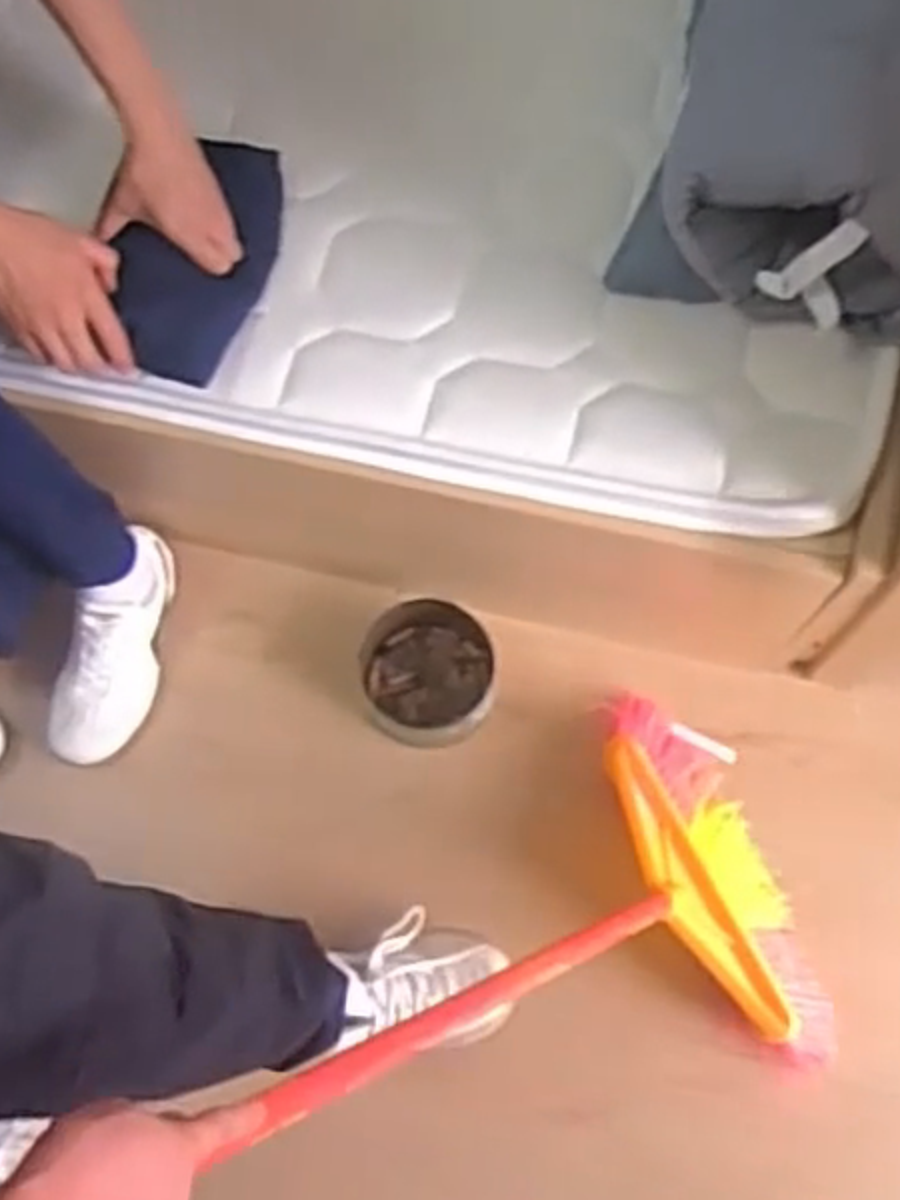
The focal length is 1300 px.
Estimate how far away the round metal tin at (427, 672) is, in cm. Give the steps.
Opposite edges: (427, 597), (427, 748)
Actual span ≈ 16.5 cm
Span in the image = 748 − 597 = 151 px
Depth = focal length × actual span / span in the image = 1300 × 16.5 / 151 = 142.1 cm
